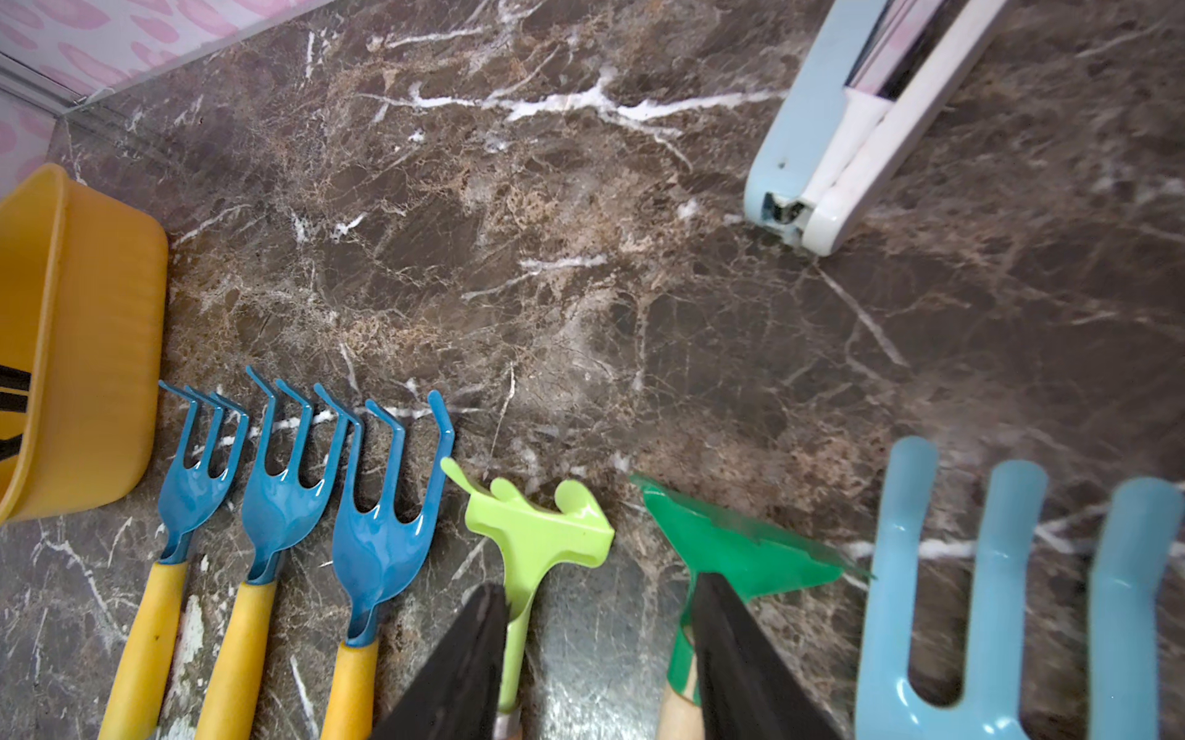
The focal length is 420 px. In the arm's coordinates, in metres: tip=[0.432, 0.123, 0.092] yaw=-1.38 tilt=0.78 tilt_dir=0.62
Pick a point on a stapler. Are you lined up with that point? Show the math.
Stapler: pixel (853, 127)
Spot straight below the gripper: (674, 554)
Error right in the image ~ 0.071 m
Error up in the image ~ 0.133 m
Image right, in the arm's axes = (cos(yaw), sin(yaw)) = (cos(-1.38), sin(-1.38)) = (0.190, -0.982)
Image up, in the arm's axes = (-sin(yaw), cos(yaw)) = (0.982, 0.190)
Move = error right * image right + error up * image up = 0.071 * (0.190, -0.982) + 0.133 * (0.982, 0.190) = (0.144, -0.044) m
Target = tip + move = (0.432, 0.123) + (0.144, -0.044) = (0.576, 0.079) m
Length of the move = sqrt(0.144**2 + (-0.044)**2) = 0.151 m
Lined up (within 0.02 m)? 0.151 >= 0.02, so no
